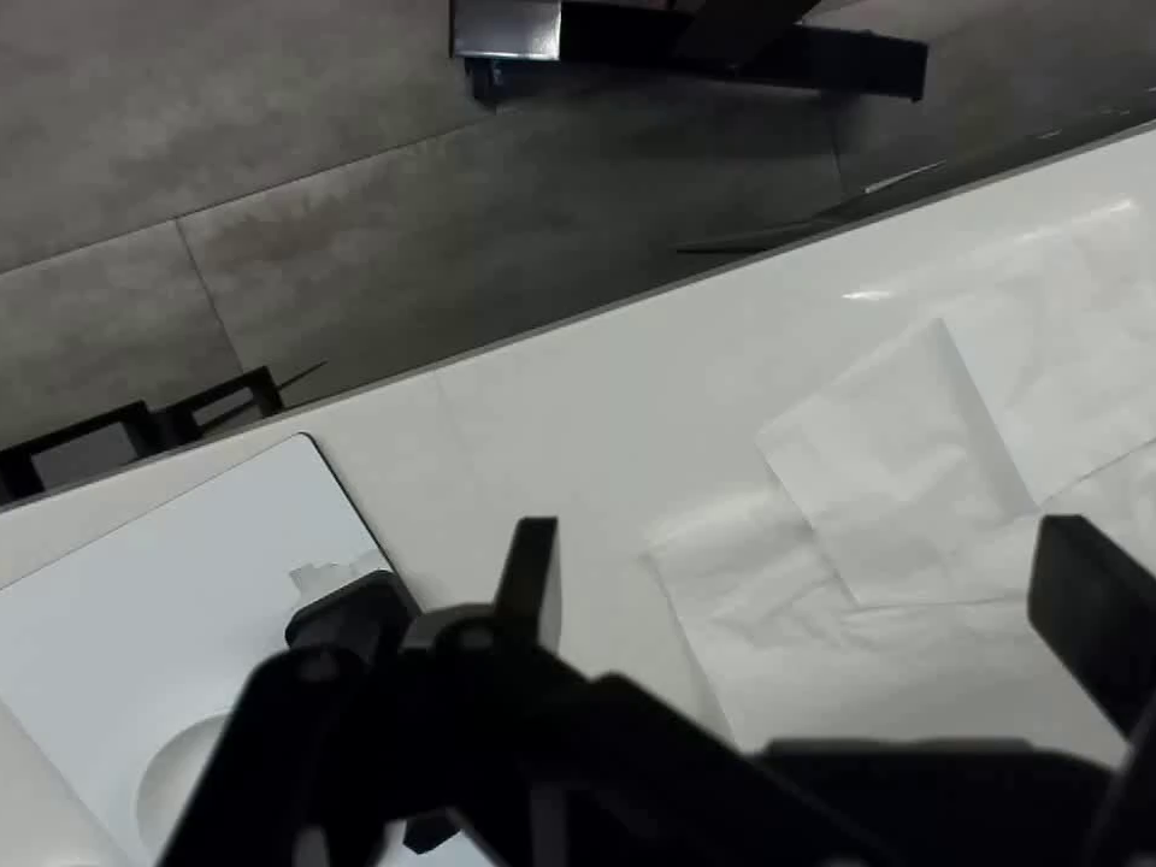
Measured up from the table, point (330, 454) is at 0.0 cm.
